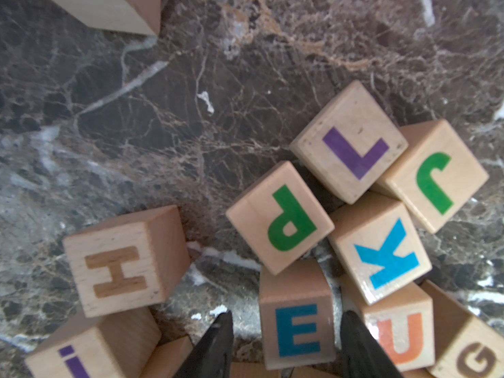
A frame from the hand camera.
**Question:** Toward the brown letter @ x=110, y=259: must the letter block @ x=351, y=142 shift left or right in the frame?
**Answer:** left

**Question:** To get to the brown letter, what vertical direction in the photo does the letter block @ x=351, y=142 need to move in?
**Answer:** down

